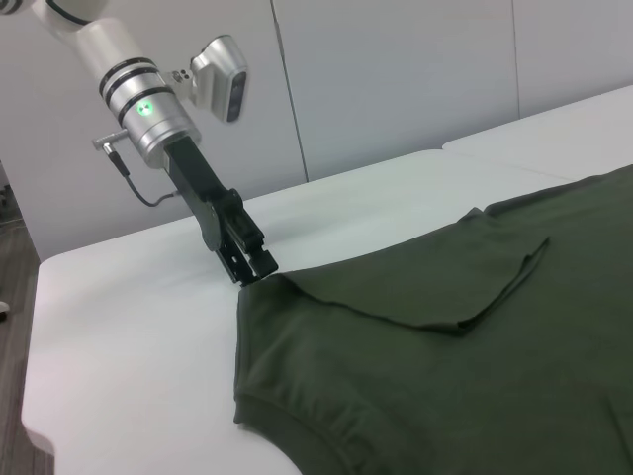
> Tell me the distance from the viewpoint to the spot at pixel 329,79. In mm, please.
912 mm.
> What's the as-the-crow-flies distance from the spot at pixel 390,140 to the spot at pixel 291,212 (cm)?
27.8 cm.
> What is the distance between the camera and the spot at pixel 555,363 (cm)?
37.8 cm.
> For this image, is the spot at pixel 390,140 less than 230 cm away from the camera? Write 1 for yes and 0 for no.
1
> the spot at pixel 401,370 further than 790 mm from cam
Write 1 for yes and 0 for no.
0
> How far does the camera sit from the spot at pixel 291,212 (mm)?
781 mm.
